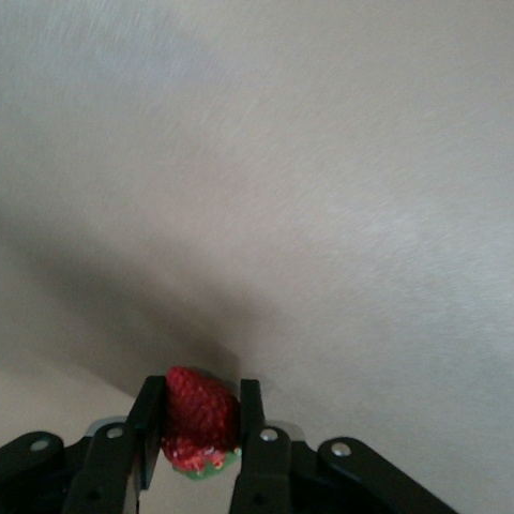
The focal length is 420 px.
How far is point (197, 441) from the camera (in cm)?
14.3
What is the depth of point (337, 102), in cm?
13.9
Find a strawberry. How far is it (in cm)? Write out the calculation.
Pixel: (199, 420)
Endpoints: (198, 475), (204, 375)
Size in the image = √((204 - 198)² + (475 - 375)²) = 100 px
True size ≈ 3.4 cm
Distance from the camera = focal length · true size / size in the image = 420 · 3.4 / 100 = 14.3 cm
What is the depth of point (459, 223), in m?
0.148
